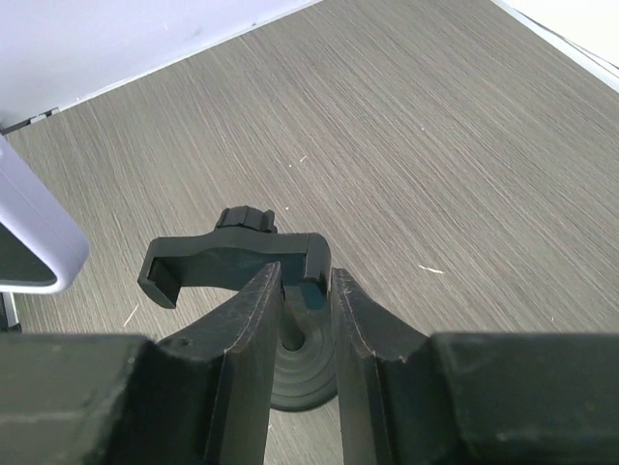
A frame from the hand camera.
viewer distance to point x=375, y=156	42.7 centimeters
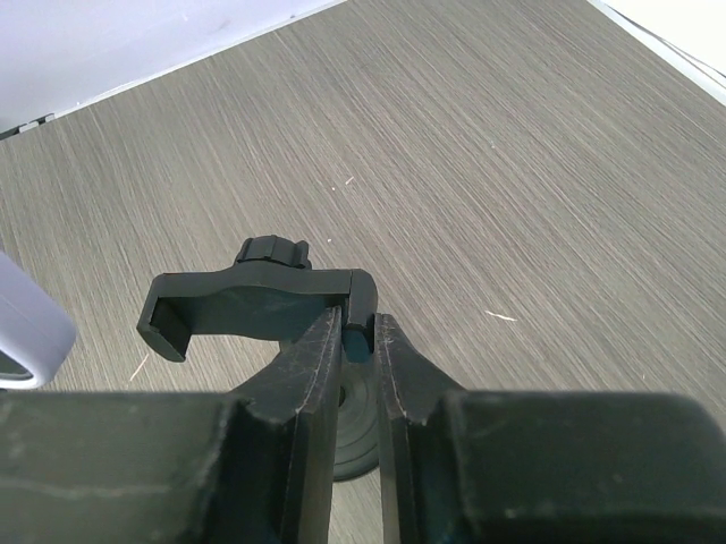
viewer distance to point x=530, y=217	39.5 centimeters
